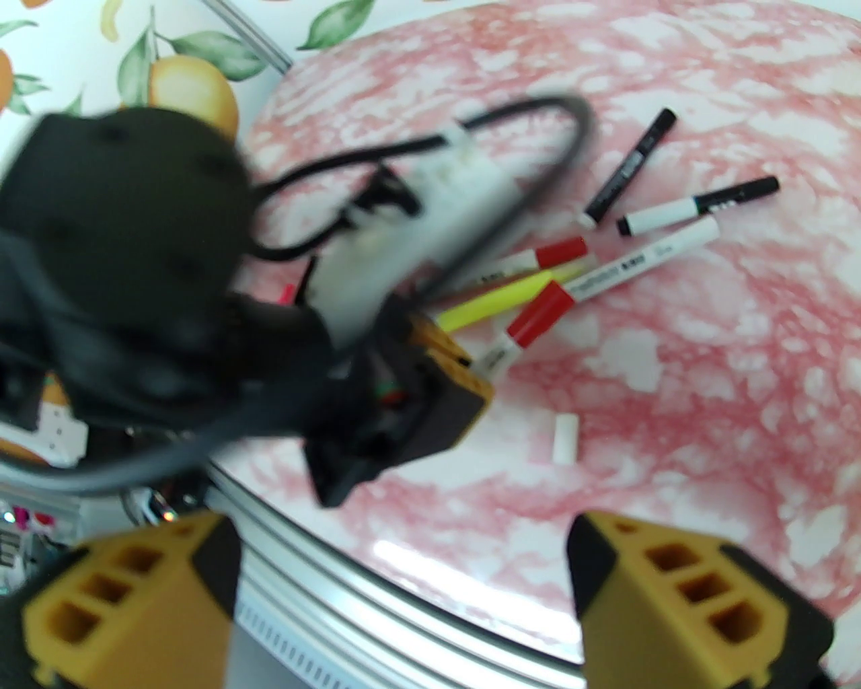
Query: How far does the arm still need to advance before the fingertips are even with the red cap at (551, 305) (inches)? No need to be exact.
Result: 6 in
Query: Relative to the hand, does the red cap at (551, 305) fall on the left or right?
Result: right
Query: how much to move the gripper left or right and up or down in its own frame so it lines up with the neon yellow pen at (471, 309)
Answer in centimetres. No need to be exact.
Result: right by 5 cm, down by 6 cm
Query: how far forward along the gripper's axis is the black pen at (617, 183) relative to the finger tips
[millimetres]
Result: 258 mm
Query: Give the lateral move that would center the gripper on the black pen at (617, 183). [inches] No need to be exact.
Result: right by 6 in
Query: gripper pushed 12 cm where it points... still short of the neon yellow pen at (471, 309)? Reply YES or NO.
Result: YES
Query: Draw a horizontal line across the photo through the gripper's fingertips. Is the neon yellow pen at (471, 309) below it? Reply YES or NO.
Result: NO
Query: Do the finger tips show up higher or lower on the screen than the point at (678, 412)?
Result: lower
